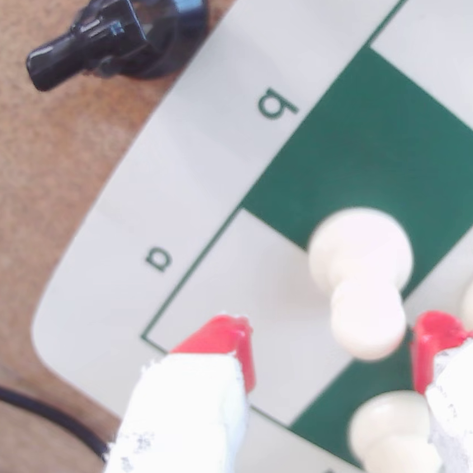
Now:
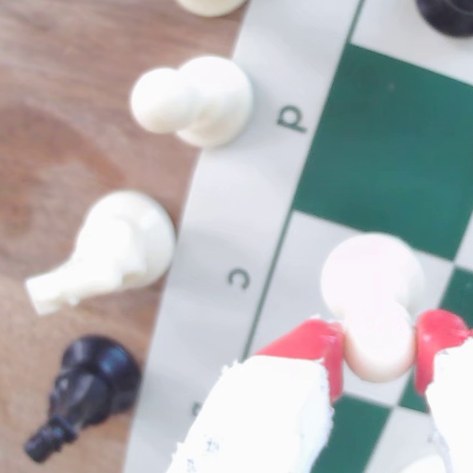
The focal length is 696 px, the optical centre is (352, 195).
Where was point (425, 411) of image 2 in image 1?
out of view
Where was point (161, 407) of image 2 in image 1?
[210, 90]
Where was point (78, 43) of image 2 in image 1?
out of view
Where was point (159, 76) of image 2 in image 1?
out of view
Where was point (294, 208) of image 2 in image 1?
out of view
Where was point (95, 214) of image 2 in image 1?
out of view
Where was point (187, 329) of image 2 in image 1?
out of view
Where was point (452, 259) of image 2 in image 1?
out of view
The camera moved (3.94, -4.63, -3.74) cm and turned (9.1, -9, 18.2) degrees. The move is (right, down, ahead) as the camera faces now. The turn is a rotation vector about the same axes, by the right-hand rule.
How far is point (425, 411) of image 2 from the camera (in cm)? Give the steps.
In image 1: out of view, so can't triangulate
Depth: about 15.5 cm
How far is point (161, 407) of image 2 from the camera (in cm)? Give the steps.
In image 1: (210, 90)
Lens distortion: too large to triangulate
Depth: about 15.8 cm
